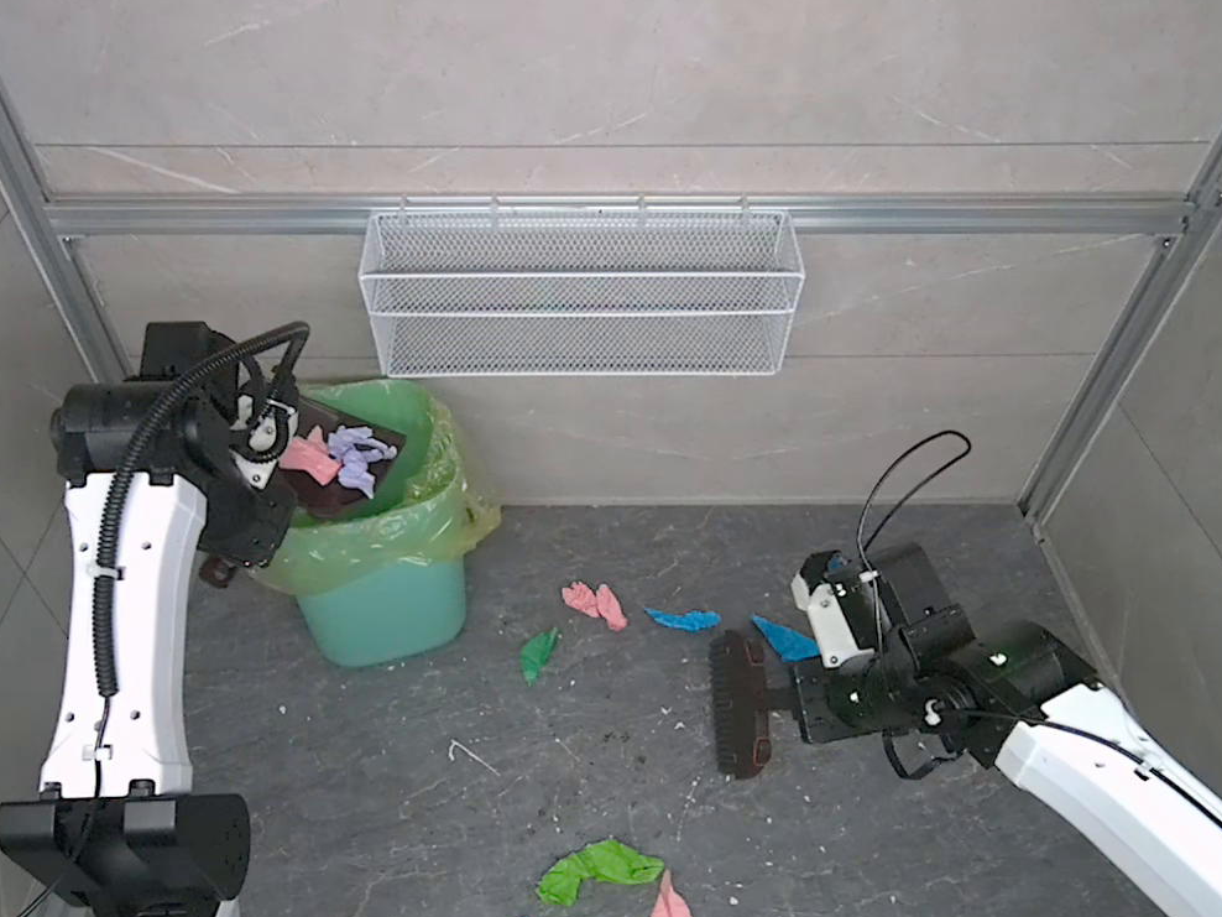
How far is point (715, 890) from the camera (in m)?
0.902
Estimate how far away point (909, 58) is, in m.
0.834
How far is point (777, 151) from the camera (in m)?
0.900
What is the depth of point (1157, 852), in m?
0.466
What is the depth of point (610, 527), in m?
1.217
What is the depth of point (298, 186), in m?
0.923
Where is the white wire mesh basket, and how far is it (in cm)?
(437, 308), 95.5 cm
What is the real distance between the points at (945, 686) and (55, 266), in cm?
95.8
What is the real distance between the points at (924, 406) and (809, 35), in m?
0.493
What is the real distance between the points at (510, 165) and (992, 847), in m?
0.855
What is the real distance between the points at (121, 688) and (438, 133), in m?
0.657
